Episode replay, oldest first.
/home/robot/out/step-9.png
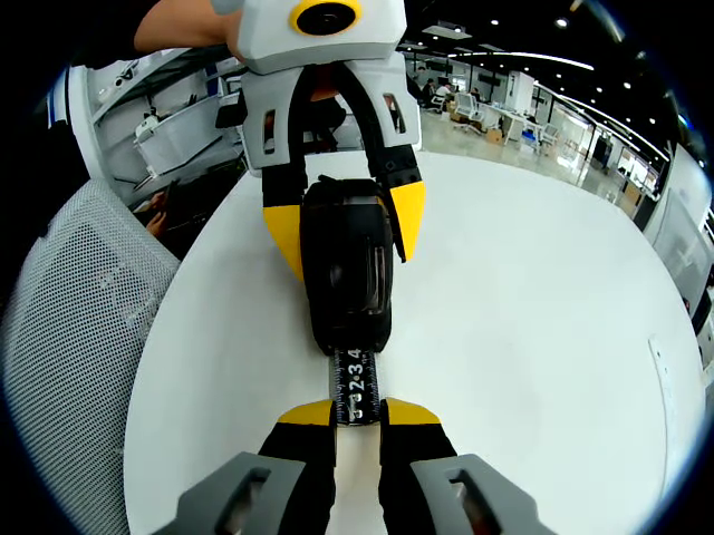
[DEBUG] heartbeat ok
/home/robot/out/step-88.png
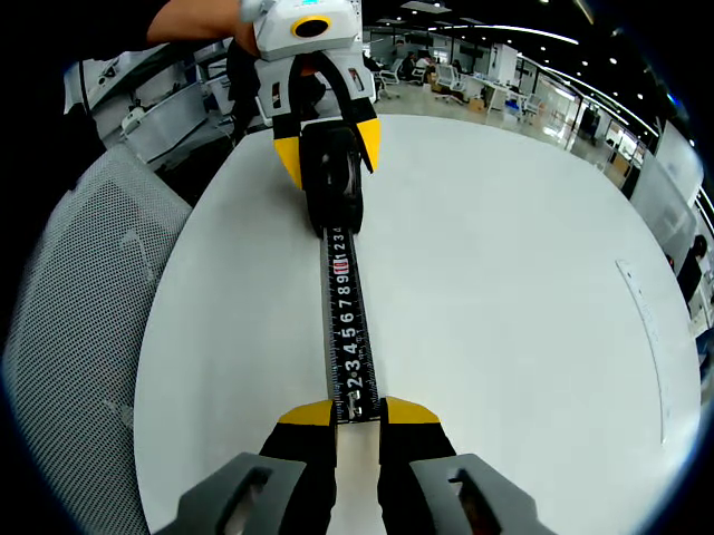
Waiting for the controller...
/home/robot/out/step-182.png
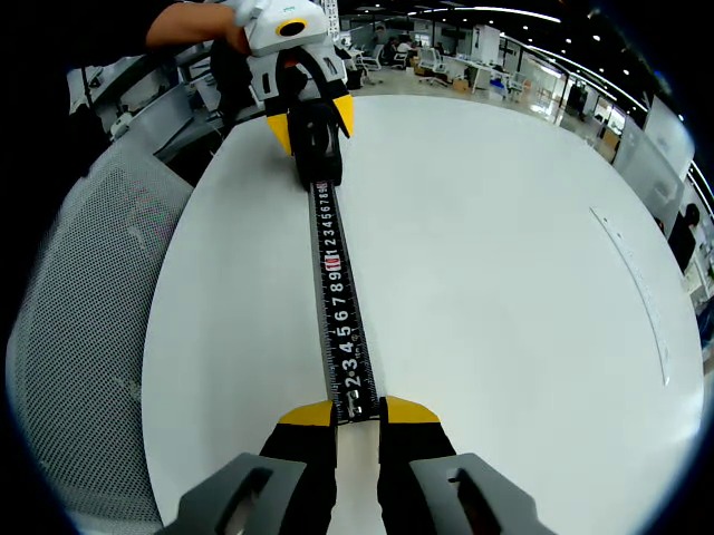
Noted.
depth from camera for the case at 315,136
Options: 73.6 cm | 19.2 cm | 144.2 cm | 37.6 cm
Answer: 19.2 cm
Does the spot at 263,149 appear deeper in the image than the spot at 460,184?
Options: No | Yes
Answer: Yes
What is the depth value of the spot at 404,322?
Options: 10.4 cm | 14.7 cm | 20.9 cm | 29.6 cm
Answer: 14.7 cm
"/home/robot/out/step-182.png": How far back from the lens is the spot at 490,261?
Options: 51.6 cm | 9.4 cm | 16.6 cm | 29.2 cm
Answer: 16.6 cm
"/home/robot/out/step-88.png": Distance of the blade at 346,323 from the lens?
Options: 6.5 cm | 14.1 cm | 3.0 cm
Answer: 14.1 cm
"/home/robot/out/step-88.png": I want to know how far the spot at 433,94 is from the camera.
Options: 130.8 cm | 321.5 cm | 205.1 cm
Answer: 321.5 cm
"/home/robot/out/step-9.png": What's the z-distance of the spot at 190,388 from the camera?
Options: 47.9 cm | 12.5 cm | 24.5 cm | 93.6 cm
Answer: 12.5 cm
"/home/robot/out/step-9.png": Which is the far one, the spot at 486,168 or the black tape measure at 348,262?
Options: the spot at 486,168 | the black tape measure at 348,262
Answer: the spot at 486,168
